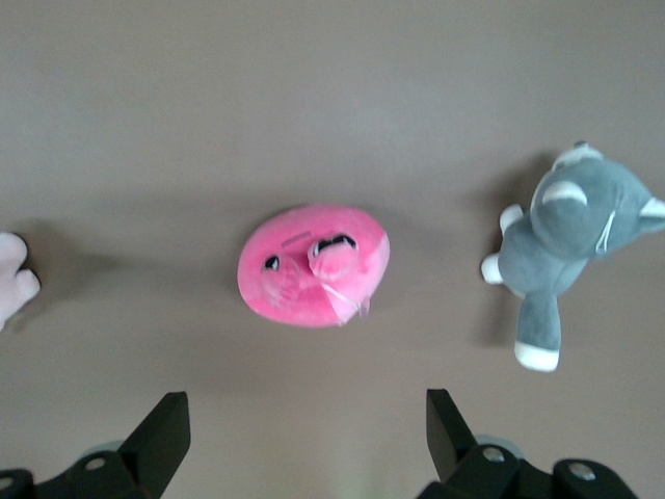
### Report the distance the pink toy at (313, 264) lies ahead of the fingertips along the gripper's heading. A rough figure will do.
Roughly 23 centimetres.

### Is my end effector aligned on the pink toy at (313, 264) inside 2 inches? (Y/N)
Y.

